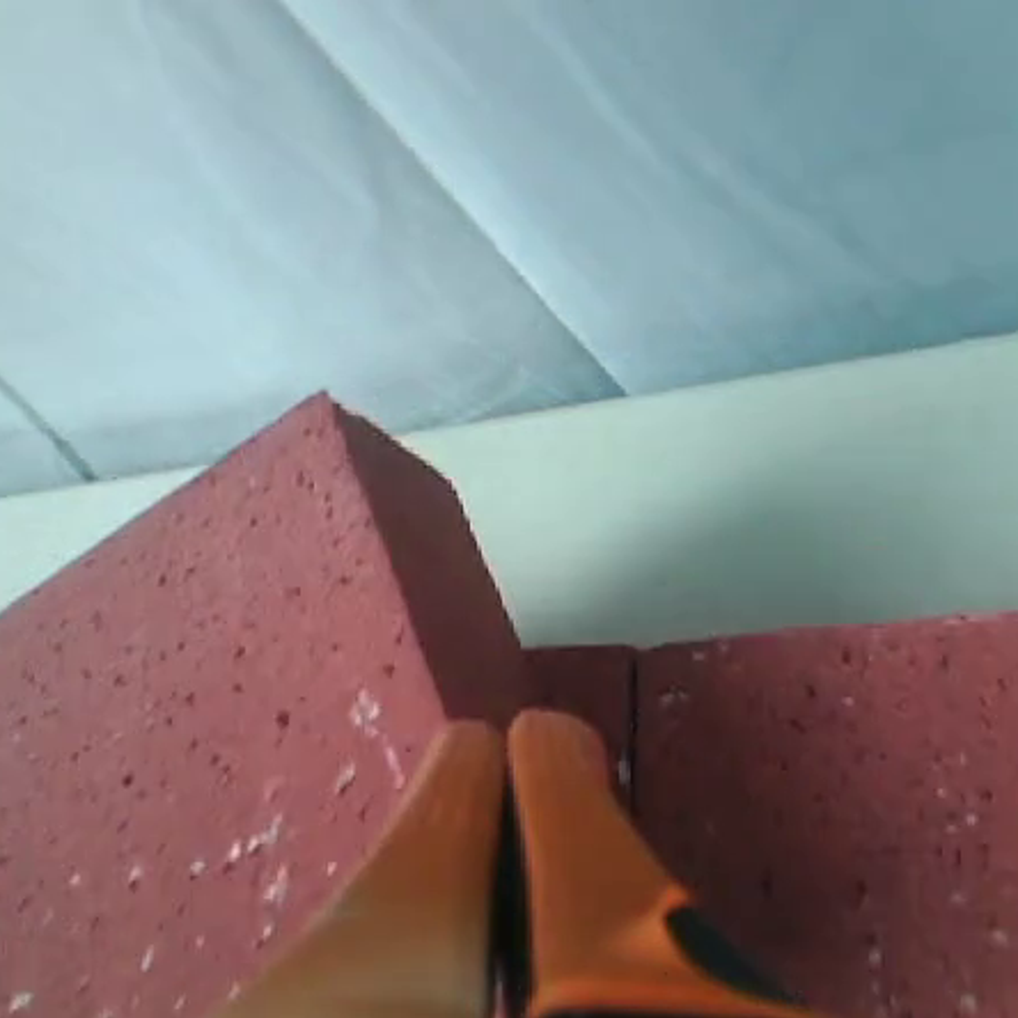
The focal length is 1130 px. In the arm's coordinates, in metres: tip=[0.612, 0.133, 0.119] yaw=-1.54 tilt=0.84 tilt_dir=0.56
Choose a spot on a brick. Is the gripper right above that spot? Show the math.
Brick: at (65, 838)
Going straight down, the gripper lands at: (767, 851)
Offset right in the image ≈ -0.115 m
Offset up in the image ≈ 0.002 m
Image right, in the arm's axes = (cos(yaw), sin(yaw)) = (cos(-1.54), sin(-1.54)) = (0.031, -1.000)
Image up, in the arm's axes = (-sin(yaw), cos(yaw)) = (1.000, 0.031)
Move = offset right * image right + offset up * image up = -0.115 * (0.031, -1.000) + 0.002 * (1.000, 0.031) = (-0.002, 0.115) m
Goal = tip + move = (0.612, 0.133) + (-0.002, 0.115) = (0.610, 0.248) m
Distance to move = sqrt((-0.002)^2 + 0.115^2) = 0.115 m
Lined up (within 0.02 m)? 0.115 >= 0.02, so no
